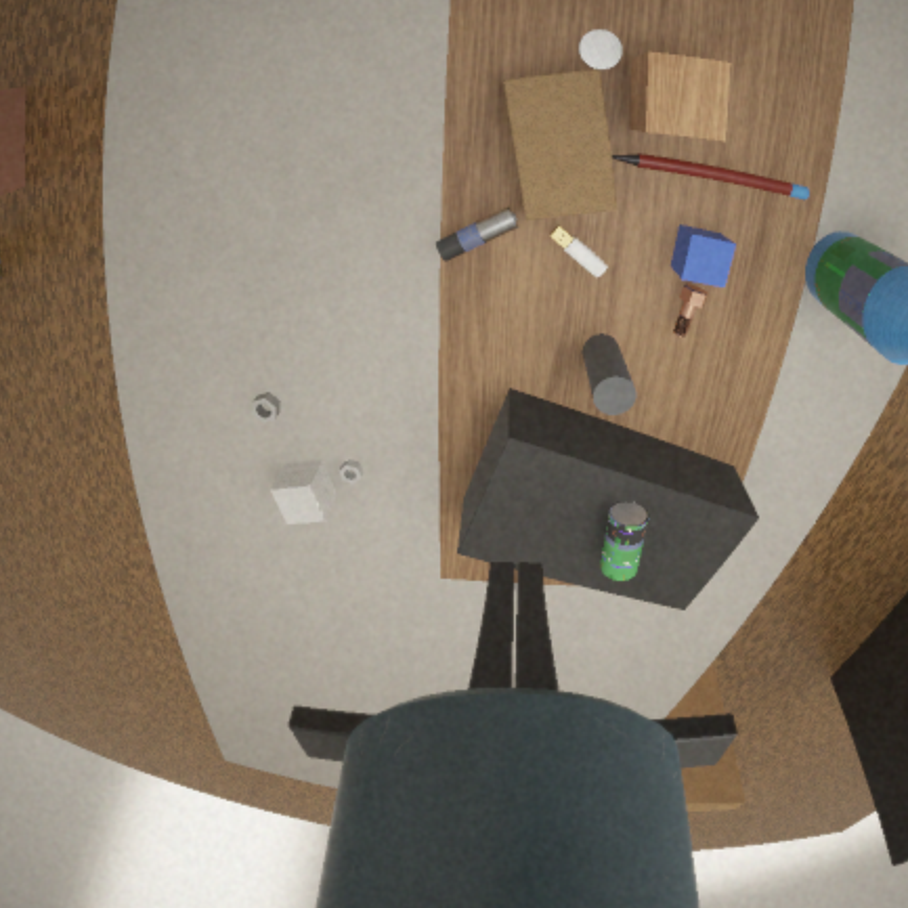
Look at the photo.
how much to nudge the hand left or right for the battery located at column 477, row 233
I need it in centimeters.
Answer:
2.6cm left
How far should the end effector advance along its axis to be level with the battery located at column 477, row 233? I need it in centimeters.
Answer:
23.4cm
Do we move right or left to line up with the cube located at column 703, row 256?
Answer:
right
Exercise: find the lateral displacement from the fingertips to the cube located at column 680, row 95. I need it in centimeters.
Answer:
8.2cm right
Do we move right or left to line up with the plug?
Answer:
right
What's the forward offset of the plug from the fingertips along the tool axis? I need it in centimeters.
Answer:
23.6cm
